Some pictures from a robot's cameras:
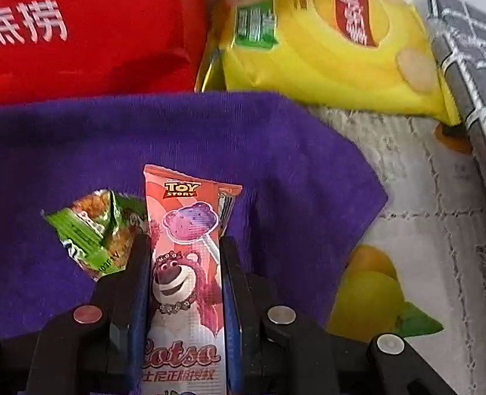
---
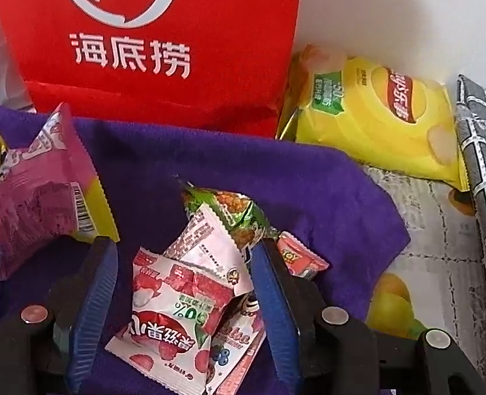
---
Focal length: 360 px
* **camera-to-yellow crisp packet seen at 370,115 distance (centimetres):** 28.1
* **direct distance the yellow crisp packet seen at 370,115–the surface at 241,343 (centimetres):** 20.4
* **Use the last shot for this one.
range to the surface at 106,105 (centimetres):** 27.1
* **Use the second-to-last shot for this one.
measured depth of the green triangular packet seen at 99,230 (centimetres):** 14.0
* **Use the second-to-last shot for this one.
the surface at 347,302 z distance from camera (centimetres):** 17.7
